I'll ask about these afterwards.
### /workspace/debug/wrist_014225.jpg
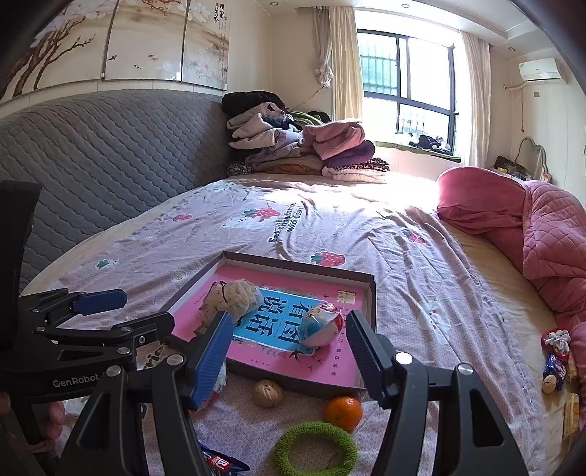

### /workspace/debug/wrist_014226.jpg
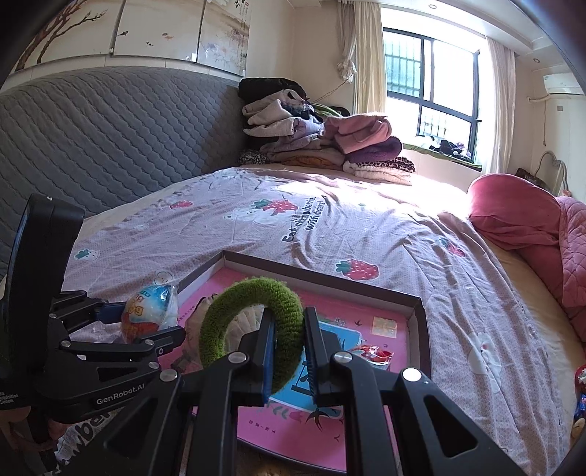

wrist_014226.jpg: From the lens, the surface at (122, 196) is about 610 mm away.
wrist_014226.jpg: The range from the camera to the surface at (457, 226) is 496 mm.
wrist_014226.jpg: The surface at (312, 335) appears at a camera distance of 90 mm.
